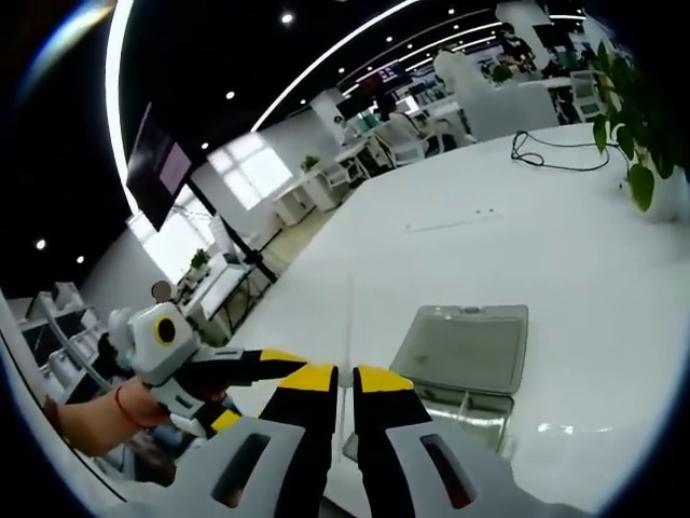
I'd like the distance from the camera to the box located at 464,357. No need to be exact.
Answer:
23 cm.
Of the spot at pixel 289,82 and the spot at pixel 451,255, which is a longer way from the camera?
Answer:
The spot at pixel 289,82, by depth.
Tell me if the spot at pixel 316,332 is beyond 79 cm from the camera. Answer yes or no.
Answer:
No.
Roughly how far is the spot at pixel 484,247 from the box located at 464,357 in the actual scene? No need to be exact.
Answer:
Around 23 cm.
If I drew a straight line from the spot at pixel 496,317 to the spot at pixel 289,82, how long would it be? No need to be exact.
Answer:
Around 528 cm, point to point.
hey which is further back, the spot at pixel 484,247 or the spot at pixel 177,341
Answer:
The spot at pixel 484,247 is further away.
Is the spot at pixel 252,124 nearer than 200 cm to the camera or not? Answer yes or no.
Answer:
No.
